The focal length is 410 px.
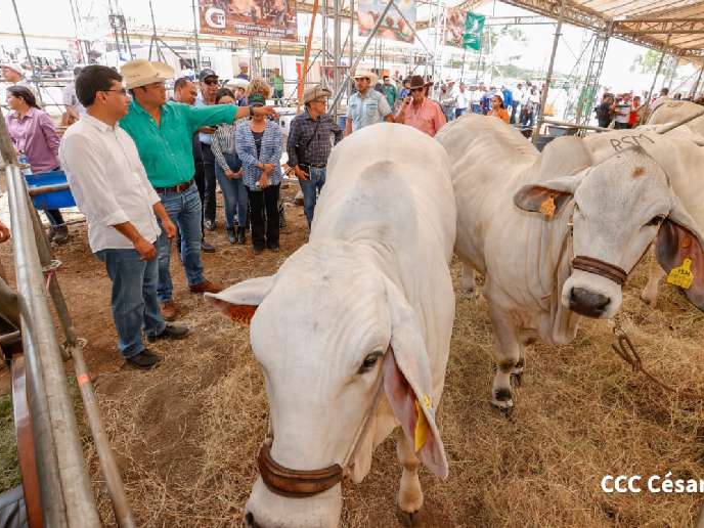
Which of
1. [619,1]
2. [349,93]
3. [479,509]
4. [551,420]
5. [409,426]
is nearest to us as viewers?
[409,426]

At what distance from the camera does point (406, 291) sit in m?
1.86

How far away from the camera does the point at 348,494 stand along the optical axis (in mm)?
2507

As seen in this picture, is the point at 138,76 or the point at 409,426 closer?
the point at 409,426

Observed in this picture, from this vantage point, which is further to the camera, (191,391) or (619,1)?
(619,1)

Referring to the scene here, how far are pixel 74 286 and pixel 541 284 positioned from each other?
16.6ft

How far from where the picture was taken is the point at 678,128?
5837mm

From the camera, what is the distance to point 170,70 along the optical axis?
3434 mm

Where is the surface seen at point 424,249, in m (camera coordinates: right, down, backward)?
(0.37, -0.08, -2.06)

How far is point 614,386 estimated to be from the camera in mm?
3141

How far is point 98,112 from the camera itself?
2.76m

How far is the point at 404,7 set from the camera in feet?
37.0

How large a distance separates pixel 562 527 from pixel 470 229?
2.16 meters

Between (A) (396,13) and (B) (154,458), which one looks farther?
(A) (396,13)

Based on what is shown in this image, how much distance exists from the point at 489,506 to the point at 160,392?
8.36 ft

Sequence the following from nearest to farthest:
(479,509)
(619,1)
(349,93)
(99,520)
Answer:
(99,520) → (479,509) → (349,93) → (619,1)

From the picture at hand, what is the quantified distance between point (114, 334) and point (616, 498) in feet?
14.2

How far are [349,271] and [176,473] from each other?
86.7 inches

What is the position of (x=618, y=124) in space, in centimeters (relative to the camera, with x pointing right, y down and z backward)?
(881, -461, -1299)

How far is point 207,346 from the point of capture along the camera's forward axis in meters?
3.86

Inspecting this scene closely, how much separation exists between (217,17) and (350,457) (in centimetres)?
1172

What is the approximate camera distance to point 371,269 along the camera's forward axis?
1.40 meters

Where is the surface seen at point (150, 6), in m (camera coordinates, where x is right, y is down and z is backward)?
(-4.44, -5.72, -9.33)
